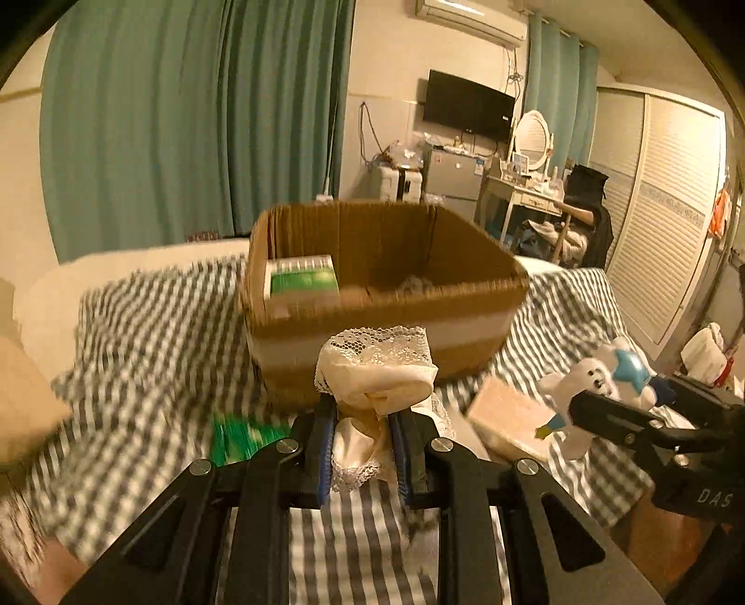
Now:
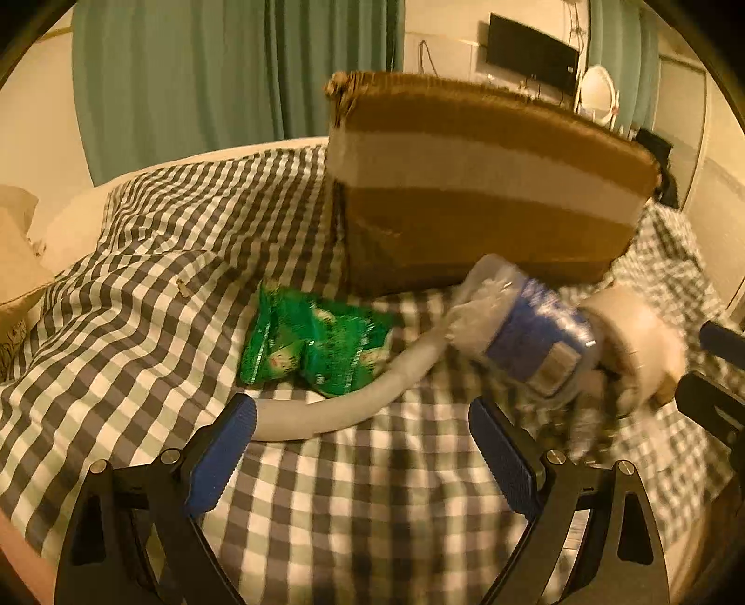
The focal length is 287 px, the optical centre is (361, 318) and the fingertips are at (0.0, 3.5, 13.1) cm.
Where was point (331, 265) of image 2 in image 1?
[260, 388]
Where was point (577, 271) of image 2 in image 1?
[458, 374]
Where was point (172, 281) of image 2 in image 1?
[160, 414]
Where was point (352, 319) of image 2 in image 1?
[273, 435]
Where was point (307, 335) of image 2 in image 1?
[246, 449]
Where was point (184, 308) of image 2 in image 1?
[171, 434]
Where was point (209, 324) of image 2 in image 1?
[187, 442]
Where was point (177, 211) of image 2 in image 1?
[144, 336]
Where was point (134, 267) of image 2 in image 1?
[130, 402]
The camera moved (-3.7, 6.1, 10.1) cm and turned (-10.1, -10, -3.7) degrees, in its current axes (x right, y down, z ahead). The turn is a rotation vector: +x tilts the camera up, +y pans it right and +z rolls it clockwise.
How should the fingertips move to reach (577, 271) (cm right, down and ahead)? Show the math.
Same point in image 1: (458, 374)
Lens distortion: too large to triangulate
Estimated depth ≈ 19.6 cm
Right of the camera ≈ 18.9 cm
Down from the camera ≈ -4.1 cm
From the fingertips = (right, down, depth) - fingertips = (18.9, -4.1, 19.6) - (0.0, 3.5, 13.1) = (18.9, -7.6, 6.5) cm
Is that point where the fingertips would close? no
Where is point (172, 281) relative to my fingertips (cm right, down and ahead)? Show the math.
Same point in image 1: (160, 414)
Lens distortion: too large to triangulate
Estimated depth ≈ 15.1 cm
Right of the camera ≈ -11.8 cm
Down from the camera ≈ -2.3 cm
From the fingertips = (right, down, depth) - fingertips = (-11.8, -2.3, 15.1) - (0.0, 3.5, 13.1) = (-11.8, -5.8, 2.0) cm
Is that point where the fingertips would close? no
